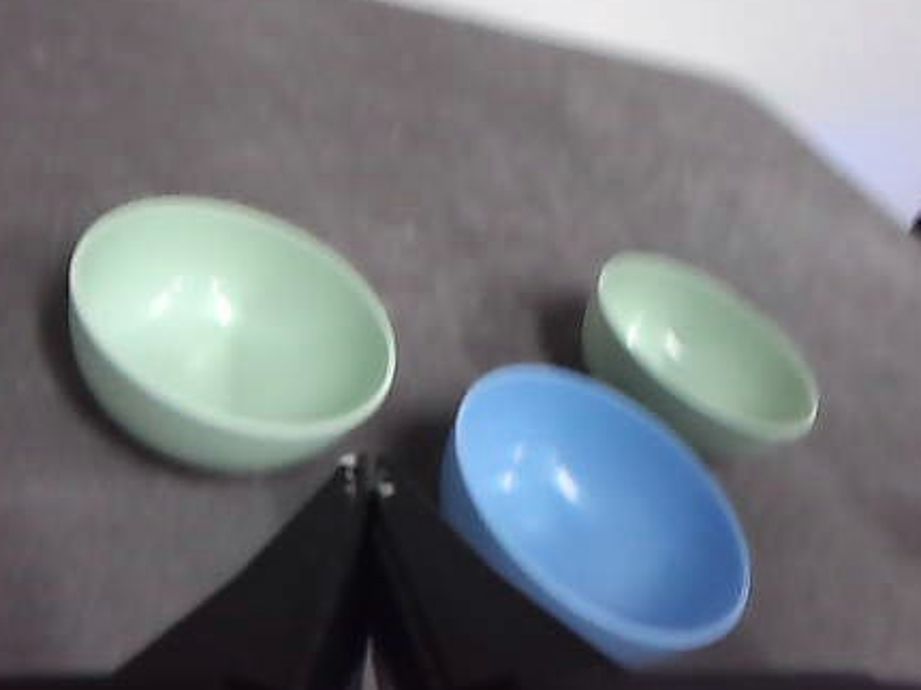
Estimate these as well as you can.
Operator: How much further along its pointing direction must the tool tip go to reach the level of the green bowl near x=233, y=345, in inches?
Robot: about 11.6 inches
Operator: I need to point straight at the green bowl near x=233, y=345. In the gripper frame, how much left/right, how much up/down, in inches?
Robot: 2.4 inches to the left and 4.2 inches down
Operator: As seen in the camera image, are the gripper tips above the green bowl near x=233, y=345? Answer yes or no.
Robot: no
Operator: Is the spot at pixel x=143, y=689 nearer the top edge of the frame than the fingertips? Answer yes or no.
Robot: no
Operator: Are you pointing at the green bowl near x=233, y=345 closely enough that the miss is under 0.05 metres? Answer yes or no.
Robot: no
